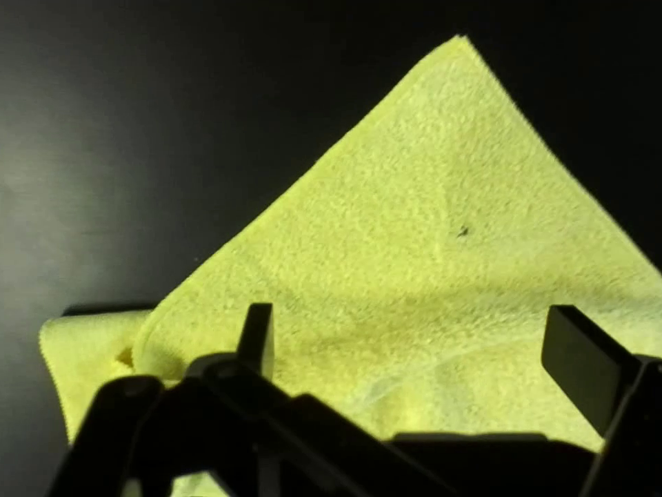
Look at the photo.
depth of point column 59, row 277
28.5 cm
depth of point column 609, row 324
27.9 cm
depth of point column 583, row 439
29.7 cm
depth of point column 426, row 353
28.1 cm
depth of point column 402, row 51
24.7 cm
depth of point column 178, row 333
28.1 cm
